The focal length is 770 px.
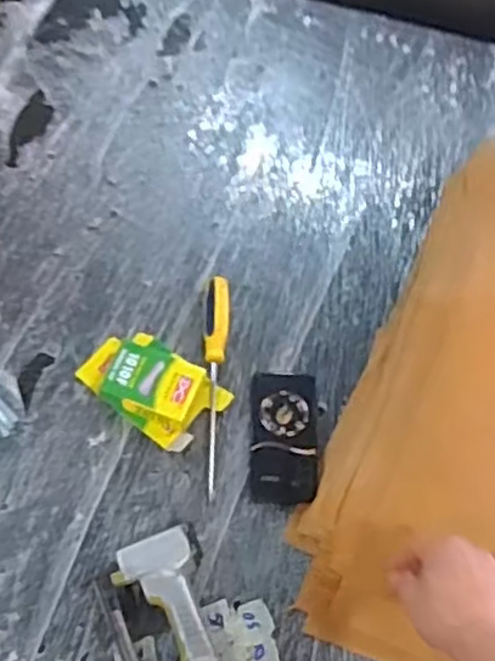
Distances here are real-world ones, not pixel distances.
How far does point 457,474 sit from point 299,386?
236 millimetres

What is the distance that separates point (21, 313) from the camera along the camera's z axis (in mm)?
986

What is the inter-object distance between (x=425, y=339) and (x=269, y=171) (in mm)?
381

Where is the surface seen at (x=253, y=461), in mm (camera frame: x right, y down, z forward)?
(7, 164, 932)

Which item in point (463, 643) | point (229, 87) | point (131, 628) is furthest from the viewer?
point (229, 87)

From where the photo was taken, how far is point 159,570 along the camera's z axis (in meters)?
0.807

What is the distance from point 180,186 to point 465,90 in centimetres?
45.1

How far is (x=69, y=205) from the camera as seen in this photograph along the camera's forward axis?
42.10 inches

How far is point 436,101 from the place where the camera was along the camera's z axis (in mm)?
1193

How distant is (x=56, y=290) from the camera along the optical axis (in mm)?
1008

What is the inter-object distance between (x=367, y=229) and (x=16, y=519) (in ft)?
1.962

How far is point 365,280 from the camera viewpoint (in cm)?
104.7

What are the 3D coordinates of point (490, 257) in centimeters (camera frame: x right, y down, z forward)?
(27.0, -7.6, 89.7)

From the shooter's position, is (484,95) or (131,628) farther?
(484,95)

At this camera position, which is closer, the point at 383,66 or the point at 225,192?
the point at 225,192

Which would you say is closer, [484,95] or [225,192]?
[225,192]

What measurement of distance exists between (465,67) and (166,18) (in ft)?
1.474

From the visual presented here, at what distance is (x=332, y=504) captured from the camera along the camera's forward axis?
81.1 centimetres

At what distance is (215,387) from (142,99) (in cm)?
46.1

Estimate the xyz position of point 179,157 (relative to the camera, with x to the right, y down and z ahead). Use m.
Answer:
(-0.097, -0.232, 1.111)

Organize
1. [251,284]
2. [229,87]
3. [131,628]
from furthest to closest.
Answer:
[229,87]
[251,284]
[131,628]

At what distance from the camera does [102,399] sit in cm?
93.3

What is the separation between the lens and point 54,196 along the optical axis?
107.2cm
